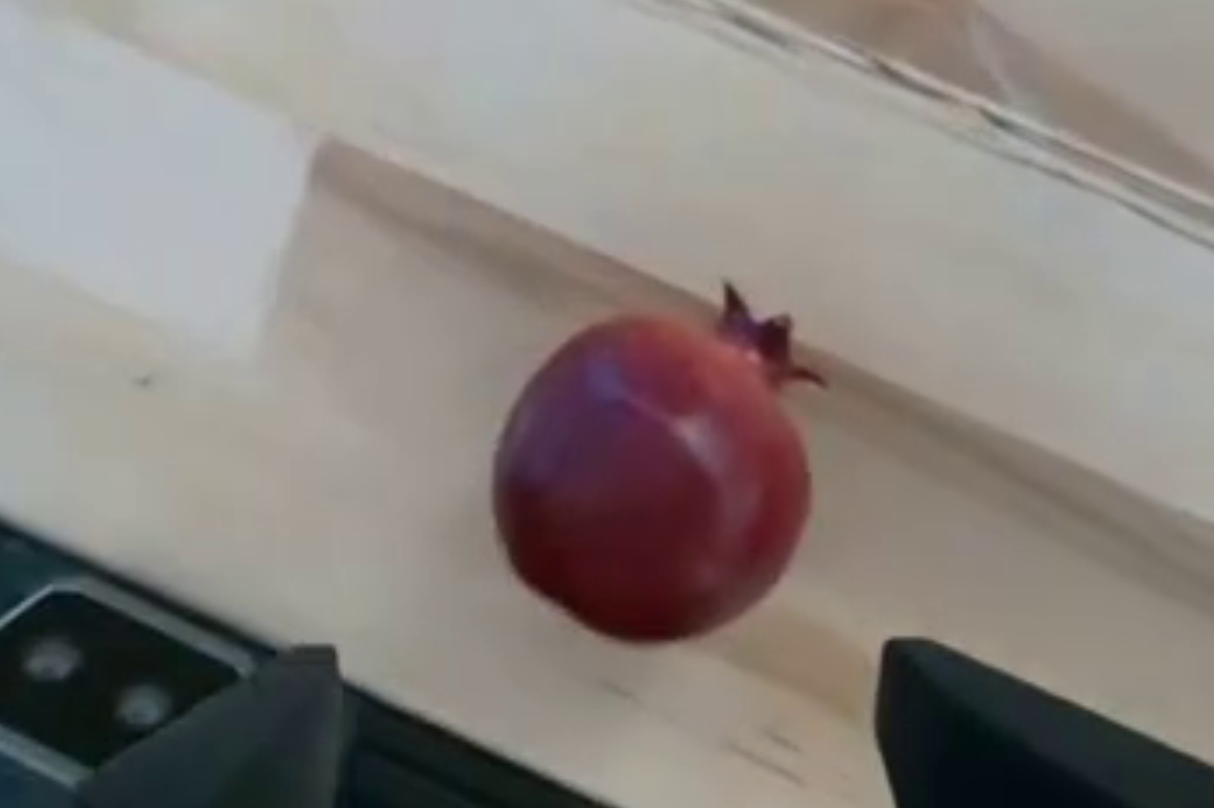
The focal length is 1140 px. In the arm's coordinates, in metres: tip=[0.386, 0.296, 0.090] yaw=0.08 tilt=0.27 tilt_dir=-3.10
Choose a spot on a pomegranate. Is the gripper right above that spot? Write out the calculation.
Pomegranate: pixel (655, 484)
Where the gripper would land: (699, 502)
Gap right in the picture: about -0.006 m
Gap up in the picture: about 0.001 m
Picture right, in the arm's axes = (cos(yaw), sin(yaw)) = (cos(0.08), sin(0.08)) = (0.997, 0.080)
Picture up, in the arm's axes = (-sin(yaw), cos(yaw)) = (-0.080, 0.997)
Move = gap right * picture right + gap up * picture up = -0.006 * (0.997, 0.080) + 0.001 * (-0.080, 0.997) = (-0.006, 0.001) m
New position = tip + move = (0.386, 0.296) + (-0.006, 0.001) = (0.380, 0.297) m
Distance to move = sqrt((-0.006)^2 + 0.001^2) = 0.006 m
Lined up (within 0.02 m)? 0.006 < 0.02, so yes
